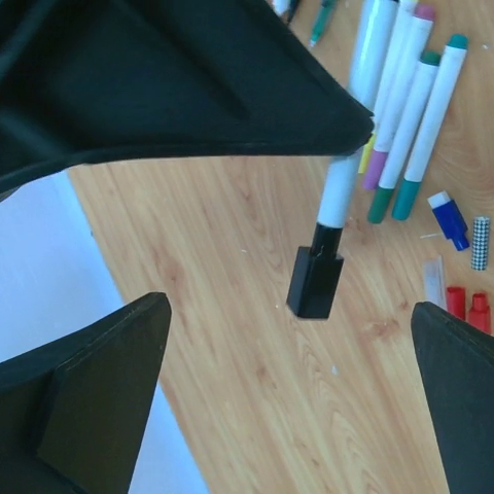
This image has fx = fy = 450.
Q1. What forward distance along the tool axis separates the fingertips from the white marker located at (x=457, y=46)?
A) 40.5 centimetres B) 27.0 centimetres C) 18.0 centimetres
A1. C

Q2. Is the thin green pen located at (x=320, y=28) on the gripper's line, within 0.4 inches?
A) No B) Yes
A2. A

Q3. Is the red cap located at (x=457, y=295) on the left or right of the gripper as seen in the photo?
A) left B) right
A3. B

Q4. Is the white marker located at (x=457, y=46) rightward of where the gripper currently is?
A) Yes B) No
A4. A

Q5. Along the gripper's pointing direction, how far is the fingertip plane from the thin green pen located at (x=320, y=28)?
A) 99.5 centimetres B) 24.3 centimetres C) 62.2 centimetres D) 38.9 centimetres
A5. B

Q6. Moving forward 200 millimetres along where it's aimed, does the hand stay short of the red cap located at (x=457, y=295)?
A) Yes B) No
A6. B

